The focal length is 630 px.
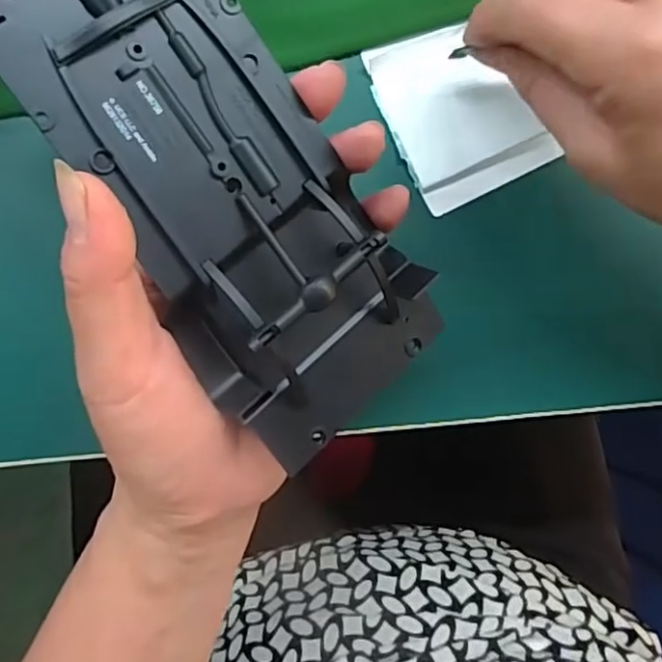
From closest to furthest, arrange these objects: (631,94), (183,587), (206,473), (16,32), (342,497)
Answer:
1. (16,32)
2. (631,94)
3. (206,473)
4. (183,587)
5. (342,497)

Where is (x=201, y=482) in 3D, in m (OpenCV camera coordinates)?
(-0.039, 0.043, 0.194)

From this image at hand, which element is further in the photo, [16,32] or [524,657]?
[524,657]

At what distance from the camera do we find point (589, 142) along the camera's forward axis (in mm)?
195

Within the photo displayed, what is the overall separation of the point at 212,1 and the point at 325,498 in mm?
401

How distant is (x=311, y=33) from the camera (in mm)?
235

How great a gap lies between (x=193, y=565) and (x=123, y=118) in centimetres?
14.5

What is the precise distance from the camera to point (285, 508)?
49.4cm

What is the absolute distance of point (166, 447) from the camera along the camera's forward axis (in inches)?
7.12

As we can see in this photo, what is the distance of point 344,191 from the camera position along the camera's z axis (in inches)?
8.26

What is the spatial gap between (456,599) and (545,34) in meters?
0.271

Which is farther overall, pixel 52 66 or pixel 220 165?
pixel 220 165

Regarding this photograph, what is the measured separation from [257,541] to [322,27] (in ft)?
1.223

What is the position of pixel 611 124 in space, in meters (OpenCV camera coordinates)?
(0.081, -0.061, 0.182)

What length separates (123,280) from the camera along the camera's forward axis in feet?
0.519

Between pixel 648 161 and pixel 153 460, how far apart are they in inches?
6.43

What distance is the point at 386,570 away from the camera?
1.157 ft

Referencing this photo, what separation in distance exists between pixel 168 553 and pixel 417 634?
0.530 feet

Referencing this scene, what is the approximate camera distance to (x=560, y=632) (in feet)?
1.080

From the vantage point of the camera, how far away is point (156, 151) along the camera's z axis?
0.164 m

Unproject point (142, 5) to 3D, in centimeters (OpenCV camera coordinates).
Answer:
(-5.2, -8.9, 15.7)

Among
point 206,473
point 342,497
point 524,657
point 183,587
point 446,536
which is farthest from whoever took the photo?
point 342,497
